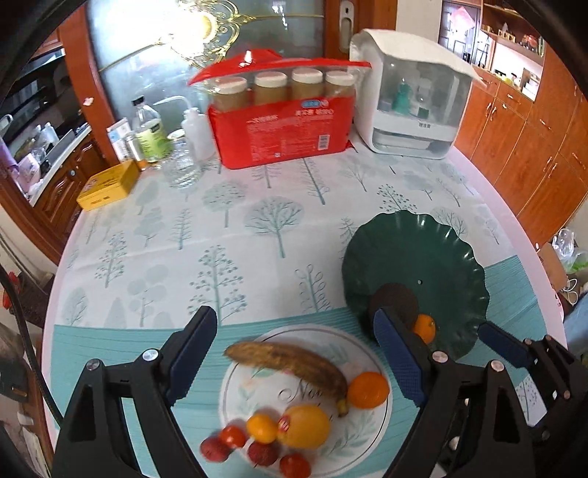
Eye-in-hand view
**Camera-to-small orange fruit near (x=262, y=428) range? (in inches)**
7.0 inches

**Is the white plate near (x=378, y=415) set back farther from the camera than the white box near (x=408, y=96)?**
No

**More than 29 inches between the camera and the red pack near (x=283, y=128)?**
No

